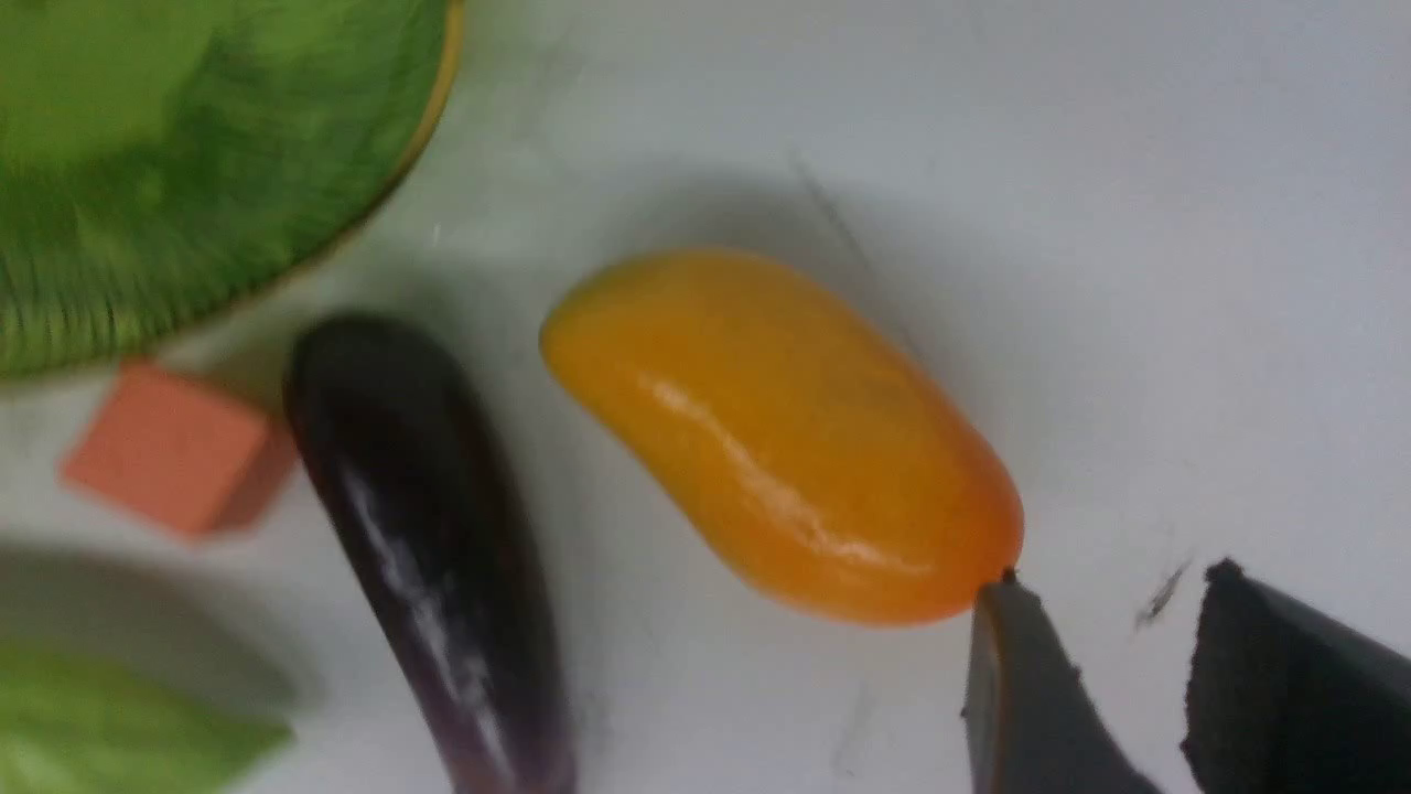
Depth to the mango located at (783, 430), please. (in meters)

0.219

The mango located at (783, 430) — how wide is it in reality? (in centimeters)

6.3

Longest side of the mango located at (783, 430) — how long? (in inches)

4.3

